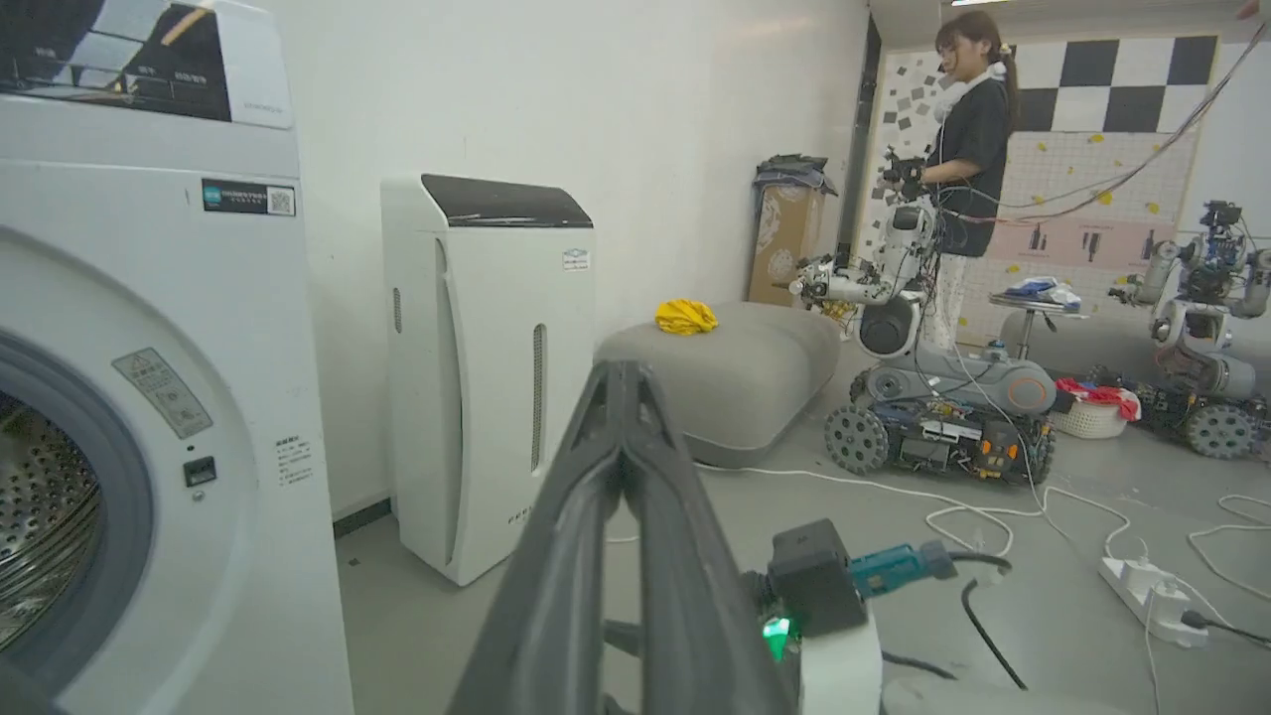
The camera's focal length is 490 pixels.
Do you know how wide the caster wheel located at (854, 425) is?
roughly 18.0 cm

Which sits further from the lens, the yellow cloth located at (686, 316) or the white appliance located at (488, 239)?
The yellow cloth lies farther out.

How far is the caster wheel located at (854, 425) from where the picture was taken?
Roughly 144.8 cm from the viewpoint.

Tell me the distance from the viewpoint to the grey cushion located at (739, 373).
134.2 cm.

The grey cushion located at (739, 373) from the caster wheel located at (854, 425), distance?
Roughly 41.9 cm in a straight line.

